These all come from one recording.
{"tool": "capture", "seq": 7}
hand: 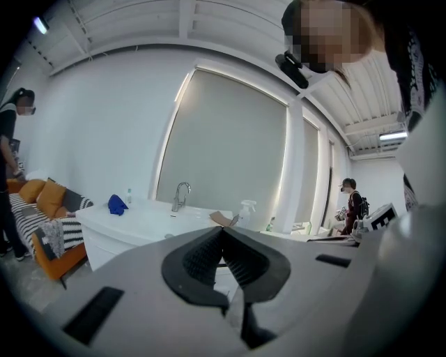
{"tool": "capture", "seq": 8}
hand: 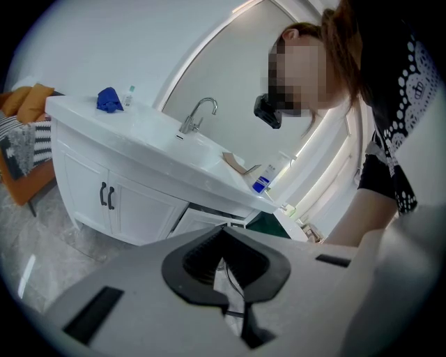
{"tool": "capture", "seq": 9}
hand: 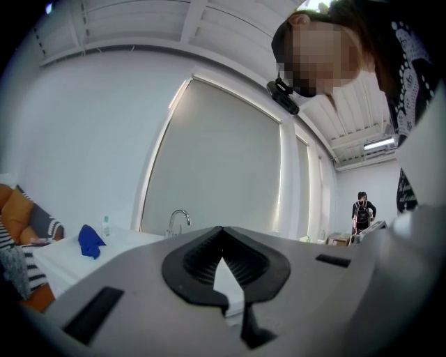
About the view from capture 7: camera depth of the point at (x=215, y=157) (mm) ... 1134
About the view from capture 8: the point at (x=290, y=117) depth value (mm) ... 929
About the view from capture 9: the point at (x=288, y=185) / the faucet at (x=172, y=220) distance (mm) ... 1447
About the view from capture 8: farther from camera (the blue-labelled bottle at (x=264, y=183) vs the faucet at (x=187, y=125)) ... faucet
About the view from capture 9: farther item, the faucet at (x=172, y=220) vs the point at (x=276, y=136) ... point at (x=276, y=136)
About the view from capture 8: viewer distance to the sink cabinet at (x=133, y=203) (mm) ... 316
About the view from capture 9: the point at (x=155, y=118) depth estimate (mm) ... 672
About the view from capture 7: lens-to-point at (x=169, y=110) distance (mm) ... 841
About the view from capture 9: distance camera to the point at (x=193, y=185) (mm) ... 898
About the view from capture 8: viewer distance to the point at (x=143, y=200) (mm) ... 319
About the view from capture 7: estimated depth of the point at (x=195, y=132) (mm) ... 1079
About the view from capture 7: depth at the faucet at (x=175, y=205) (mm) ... 787
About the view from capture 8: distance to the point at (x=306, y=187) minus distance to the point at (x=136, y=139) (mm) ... 1462
